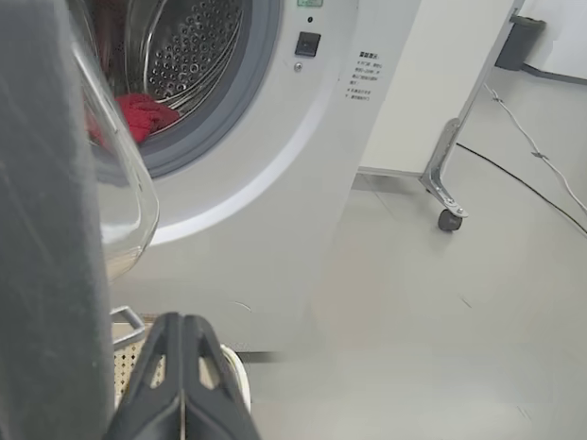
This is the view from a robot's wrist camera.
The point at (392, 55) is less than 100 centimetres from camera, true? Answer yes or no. Yes
